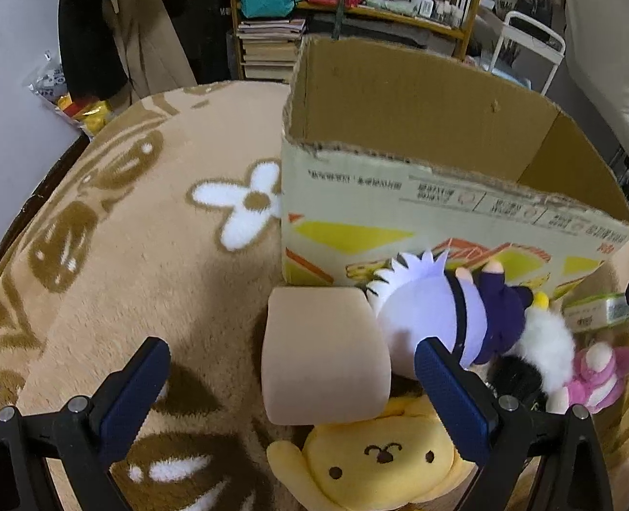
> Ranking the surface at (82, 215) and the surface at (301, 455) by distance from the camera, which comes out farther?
the surface at (82, 215)
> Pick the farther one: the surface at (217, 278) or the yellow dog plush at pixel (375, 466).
The surface at (217, 278) is the more distant one.
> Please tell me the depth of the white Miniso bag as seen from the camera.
I don't see any white Miniso bag in this image.
